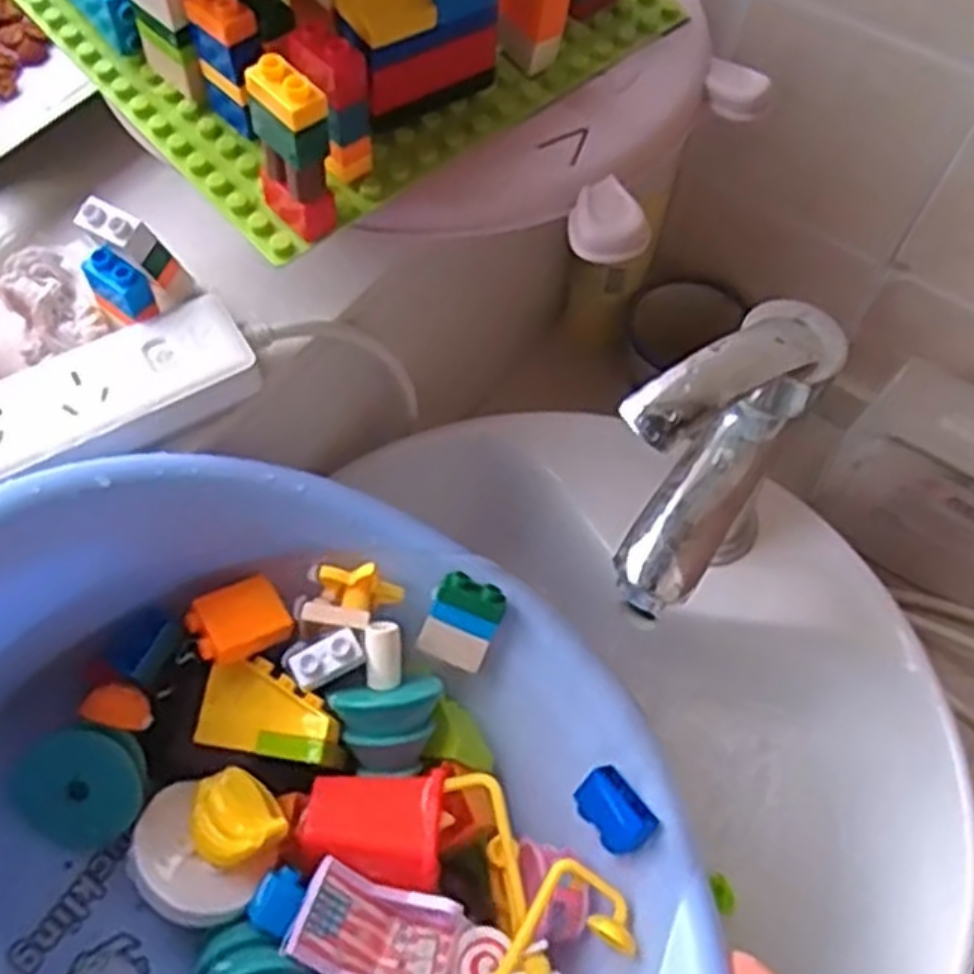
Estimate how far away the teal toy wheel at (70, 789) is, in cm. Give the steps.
Opposite edges: (8, 788), (147, 788)
Actual size ≈ 6.1 cm
Apparent size = 147 − 8 = 139 px
Focal length ≈ 990 px
Depth = focal length × actual size / apparent size = 990 × 6.1 / 139 = 43.4 cm
